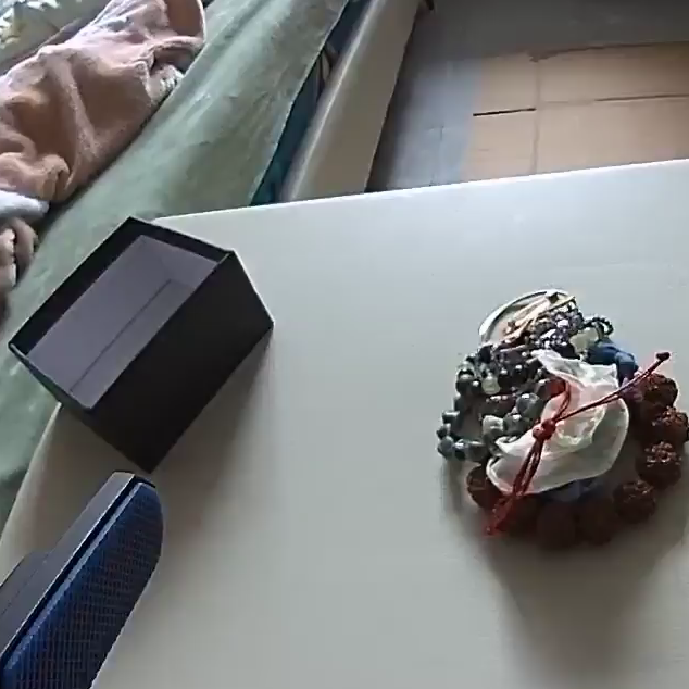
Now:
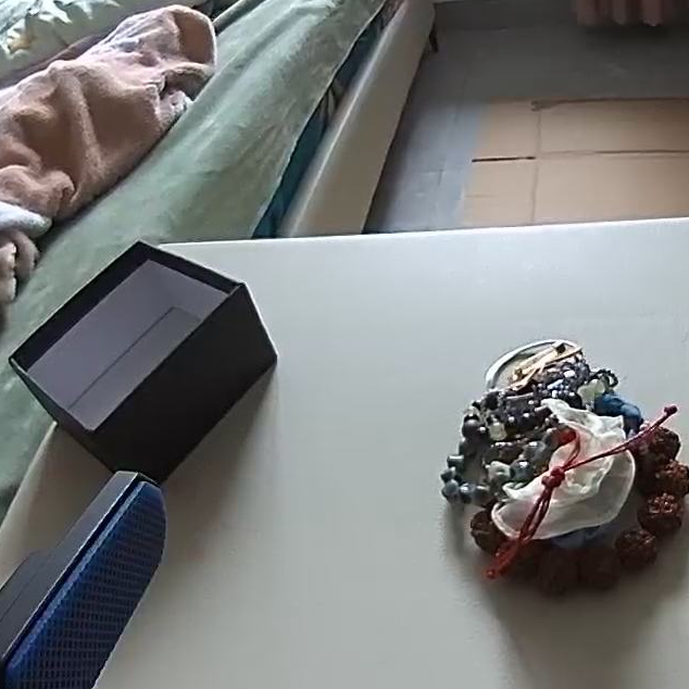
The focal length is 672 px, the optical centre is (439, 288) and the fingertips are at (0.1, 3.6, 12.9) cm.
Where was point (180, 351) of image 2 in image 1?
[173, 323]
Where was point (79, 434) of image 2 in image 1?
[80, 412]
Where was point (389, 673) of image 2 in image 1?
[389, 636]
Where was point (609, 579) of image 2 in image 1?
[607, 532]
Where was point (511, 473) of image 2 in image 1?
[504, 427]
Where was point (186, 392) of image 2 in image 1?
[182, 364]
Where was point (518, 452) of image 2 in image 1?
[511, 405]
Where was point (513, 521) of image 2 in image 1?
[507, 476]
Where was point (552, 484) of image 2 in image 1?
[543, 436]
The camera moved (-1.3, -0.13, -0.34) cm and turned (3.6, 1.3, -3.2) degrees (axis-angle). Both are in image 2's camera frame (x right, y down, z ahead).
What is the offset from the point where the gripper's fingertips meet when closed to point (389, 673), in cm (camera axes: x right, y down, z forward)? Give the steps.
Same point in image 1: (389, 636)
Lens distortion: large, but it has little effect on this depth
Without the rotation = (389, 636) rotated by (-3.6, -1.3, 3.2) degrees = (350, 688)
Shift in x = 350 - 389 = -39 px
Pixels from centre = 350 - 439 = -89 px
Depth = (focal length * move right - pixels from centre * move ahead) / shift = (672 * (-1.3) - (-89) * (-0.34)) / (-39) = (-873.6 - 30.26) / (-39) = -903.86 / (-39) = 23.2 cm
Right of the camera ~ -2.0 cm
Down from the camera ~ 15.1 cm
From the fingertips = (right, down, depth) - fingertips = (-2.0, 15.1, 23.2) - (0.1, 3.6, 12.9) = (-2.1, 11.5, 10.3) cm
If I closed now, would that point be between the fingertips? no
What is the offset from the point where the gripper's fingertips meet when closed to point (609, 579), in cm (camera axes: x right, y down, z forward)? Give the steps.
Same point in image 1: (607, 532)
Lens distortion: too large to triangulate
Depth by eye ~ 24.1 cm
Right of the camera ~ 6.7 cm
Down from the camera ~ 11.5 cm
From the fingertips = (right, down, depth) - fingertips = (6.7, 11.5, 24.1) - (0.1, 3.6, 12.9) = (6.6, 7.9, 11.2) cm
If I closed now, would that point be between the fingertips? no
